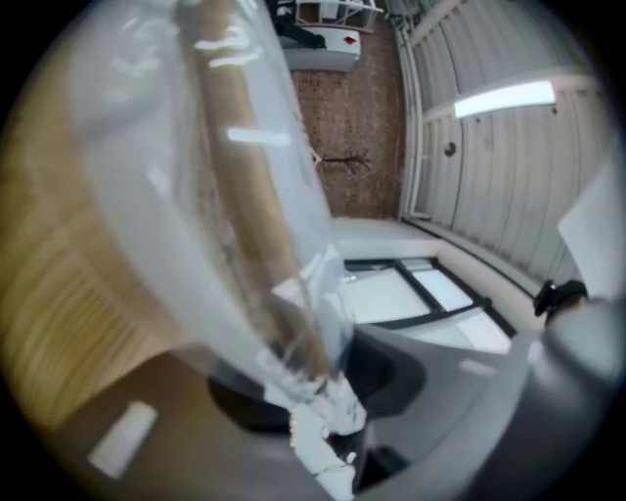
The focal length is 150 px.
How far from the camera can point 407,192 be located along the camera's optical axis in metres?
2.189

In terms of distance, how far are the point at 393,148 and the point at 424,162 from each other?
2.114 ft

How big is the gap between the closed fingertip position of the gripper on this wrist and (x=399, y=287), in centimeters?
164.3

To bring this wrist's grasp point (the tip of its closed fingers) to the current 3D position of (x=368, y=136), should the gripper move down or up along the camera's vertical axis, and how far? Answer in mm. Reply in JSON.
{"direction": "up", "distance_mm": 1986}

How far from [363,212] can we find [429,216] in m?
1.195

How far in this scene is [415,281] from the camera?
132.4 centimetres

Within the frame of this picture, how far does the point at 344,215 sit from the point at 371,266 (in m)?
1.248

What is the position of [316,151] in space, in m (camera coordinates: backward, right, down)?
(-2.126, 0.038, -1.637)

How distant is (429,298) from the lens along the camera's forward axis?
1.097 metres

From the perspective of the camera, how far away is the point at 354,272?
1.715m

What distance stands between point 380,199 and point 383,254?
1.343 metres

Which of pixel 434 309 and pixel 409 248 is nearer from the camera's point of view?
pixel 434 309

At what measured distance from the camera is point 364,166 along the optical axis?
224.3 centimetres

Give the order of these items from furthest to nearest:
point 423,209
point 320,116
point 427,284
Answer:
point 423,209 → point 320,116 → point 427,284

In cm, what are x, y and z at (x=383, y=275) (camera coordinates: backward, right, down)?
(-167.0, 84.2, 28.7)

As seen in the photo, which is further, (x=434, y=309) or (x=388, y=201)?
(x=388, y=201)

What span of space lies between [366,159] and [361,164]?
137mm

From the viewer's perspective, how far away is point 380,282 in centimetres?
156.5

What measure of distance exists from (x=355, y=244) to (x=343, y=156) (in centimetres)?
160.3

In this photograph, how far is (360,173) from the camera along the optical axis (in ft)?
7.510

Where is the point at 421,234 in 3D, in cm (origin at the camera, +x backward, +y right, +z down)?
(-185.4, 154.5, -25.1)

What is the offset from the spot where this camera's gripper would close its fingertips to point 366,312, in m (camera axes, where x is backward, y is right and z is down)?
(-1.075, 0.444, 0.475)

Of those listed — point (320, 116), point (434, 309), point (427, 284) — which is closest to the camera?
point (434, 309)

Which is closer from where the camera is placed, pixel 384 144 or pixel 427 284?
pixel 427 284

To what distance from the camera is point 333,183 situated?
2350 millimetres

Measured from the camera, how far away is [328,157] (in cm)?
216.9
